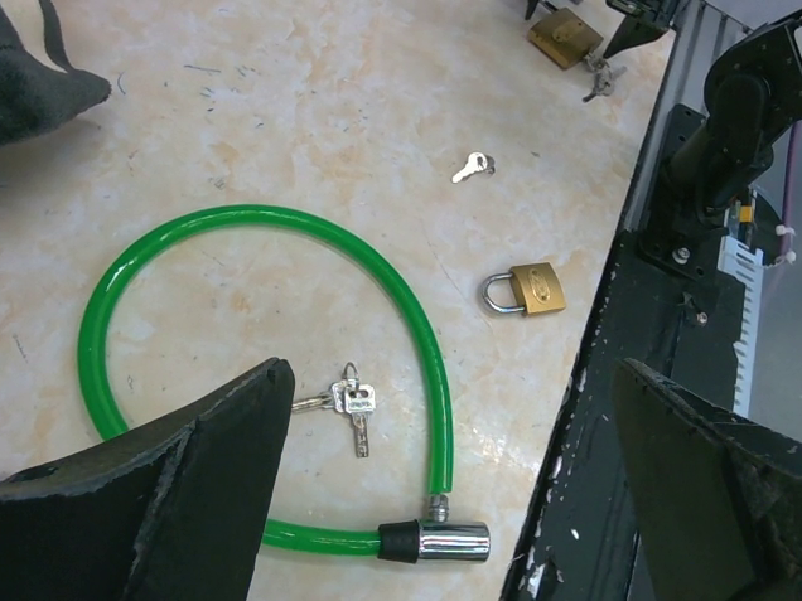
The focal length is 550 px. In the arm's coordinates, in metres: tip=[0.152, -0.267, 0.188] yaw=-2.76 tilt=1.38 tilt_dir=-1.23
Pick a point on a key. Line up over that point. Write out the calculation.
Key: at (481, 163)
Going straight down, the gripper lands at: (375, 488)
Offset right in the picture ≈ 0.064 m
Offset up in the picture ≈ 0.246 m
Picture right, in the arm's axes = (cos(yaw), sin(yaw)) = (cos(-2.76), sin(-2.76)) = (-0.928, -0.372)
Picture up, in the arm's axes = (-sin(yaw), cos(yaw)) = (0.372, -0.928)
Move = offset right · picture right + offset up · picture up = 0.064 · (-0.928, -0.372) + 0.246 · (0.372, -0.928) = (0.032, -0.252) m
New position = tip + move = (0.152, -0.267) + (0.032, -0.252) = (0.184, -0.519) m
Length of the move = √(0.032² + (-0.252)²) = 0.254 m
Already lined up (within 0.02 m)? 0.254 ≥ 0.02, so no
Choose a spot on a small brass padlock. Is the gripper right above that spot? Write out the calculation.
Small brass padlock: at (534, 277)
Going straight down, the gripper lands at: (375, 488)
Offset right in the picture ≈ 0.099 m
Offset up in the picture ≈ 0.145 m
Picture right, in the arm's axes = (cos(yaw), sin(yaw)) = (cos(-2.76), sin(-2.76)) = (-0.928, -0.372)
Picture up, in the arm's axes = (-sin(yaw), cos(yaw)) = (0.372, -0.928)
Move = offset right · picture right + offset up · picture up = 0.099 · (-0.928, -0.372) + 0.145 · (0.372, -0.928) = (-0.038, -0.171) m
New position = tip + move = (0.152, -0.267) + (-0.038, -0.171) = (0.114, -0.438) m
Length of the move = √((-0.038)² + (-0.171)²) = 0.175 m
Lined up (within 0.02 m)? 0.175 ≥ 0.02, so no
